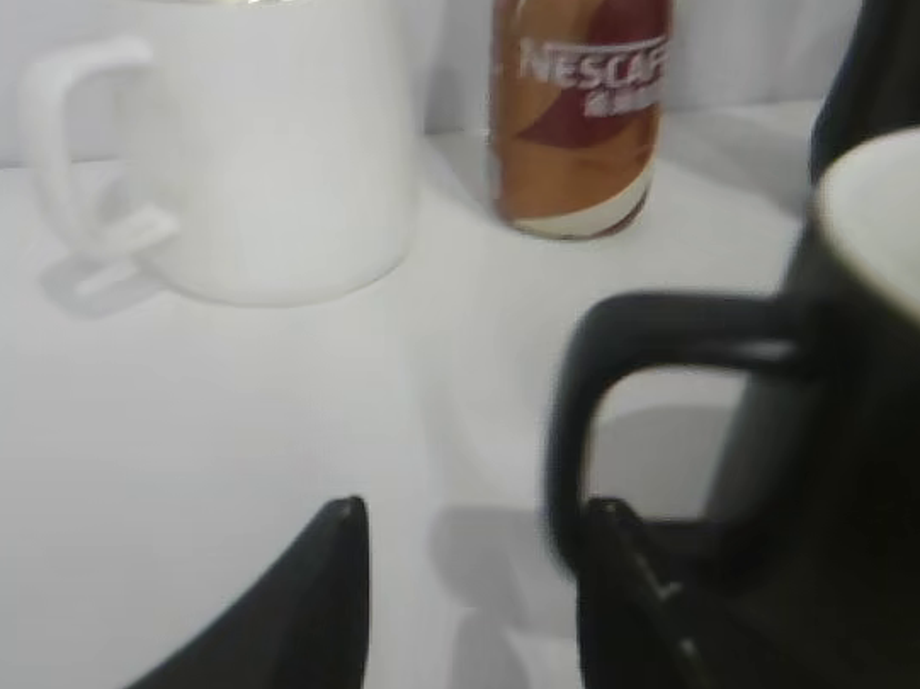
<question>Sideways distance, fingertips to the black cup?</question>
<answer>Right: 47 mm.</answer>
<question>Is moving up or moving down in the wrist cam view what aims the gripper at the black cup?</question>
<answer>Up.</answer>
